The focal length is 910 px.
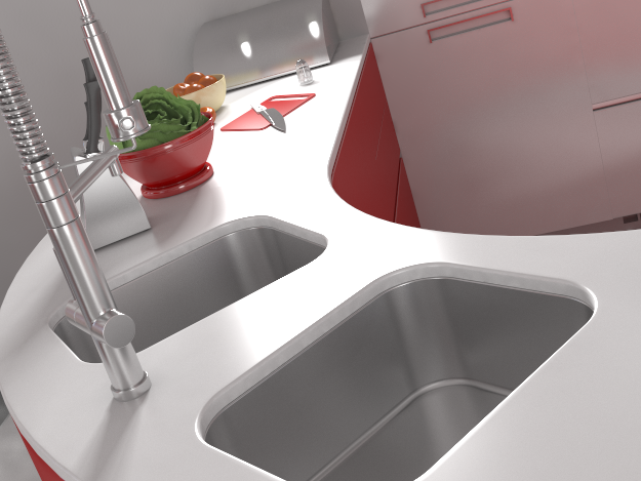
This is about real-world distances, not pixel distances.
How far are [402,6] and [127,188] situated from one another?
4.74ft

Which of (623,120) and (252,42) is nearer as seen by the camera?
(252,42)

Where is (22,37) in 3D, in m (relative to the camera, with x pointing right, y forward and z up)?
(-0.99, 2.96, 0.68)

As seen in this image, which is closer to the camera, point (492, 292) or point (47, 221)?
point (47, 221)

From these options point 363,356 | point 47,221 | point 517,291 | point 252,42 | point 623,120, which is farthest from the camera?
point 623,120

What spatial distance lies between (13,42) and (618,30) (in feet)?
6.30

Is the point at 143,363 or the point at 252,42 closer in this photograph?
the point at 143,363

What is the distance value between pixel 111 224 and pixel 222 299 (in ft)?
0.82

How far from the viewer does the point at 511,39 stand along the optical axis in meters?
2.80

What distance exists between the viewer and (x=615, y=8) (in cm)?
274

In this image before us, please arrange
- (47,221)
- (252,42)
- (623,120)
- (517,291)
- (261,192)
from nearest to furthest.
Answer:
(47,221), (517,291), (261,192), (252,42), (623,120)

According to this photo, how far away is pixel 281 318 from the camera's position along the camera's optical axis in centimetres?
118

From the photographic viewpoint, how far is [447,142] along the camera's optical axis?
2955 millimetres

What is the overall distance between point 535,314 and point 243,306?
1.27ft

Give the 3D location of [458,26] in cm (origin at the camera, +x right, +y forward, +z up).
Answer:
(42, 281, 66)

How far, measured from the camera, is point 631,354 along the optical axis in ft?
2.95

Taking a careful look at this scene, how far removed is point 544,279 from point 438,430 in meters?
0.25

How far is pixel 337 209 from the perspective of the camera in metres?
1.49

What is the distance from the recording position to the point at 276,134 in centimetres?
204

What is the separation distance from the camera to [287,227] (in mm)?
1504

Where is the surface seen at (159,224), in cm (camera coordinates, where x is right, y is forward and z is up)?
(-30, 169, 3)

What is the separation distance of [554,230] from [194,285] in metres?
1.77

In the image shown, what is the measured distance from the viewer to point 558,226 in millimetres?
3031
